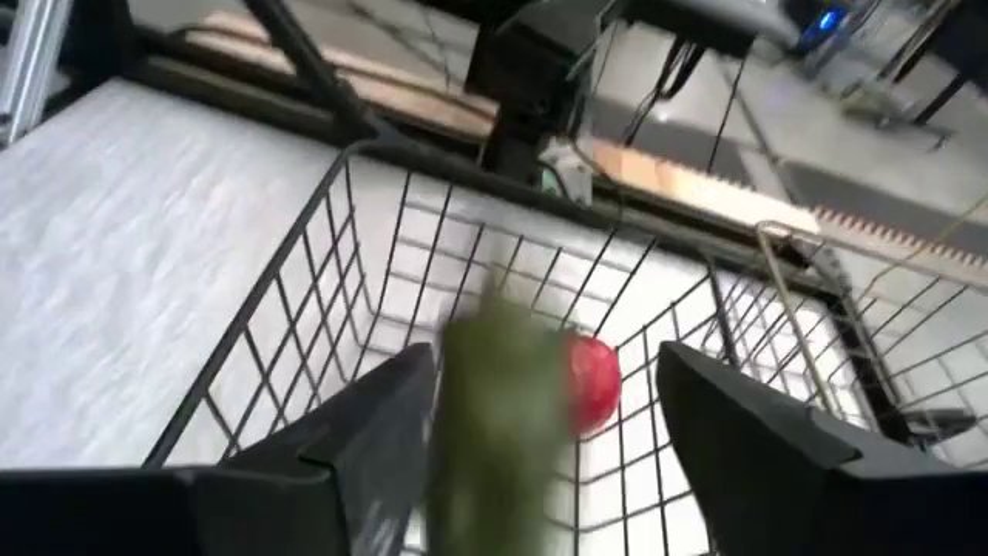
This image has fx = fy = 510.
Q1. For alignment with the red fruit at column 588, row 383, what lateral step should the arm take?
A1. Right: 4.3 centimeters.

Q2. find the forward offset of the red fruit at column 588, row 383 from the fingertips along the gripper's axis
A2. 15.9 centimeters.

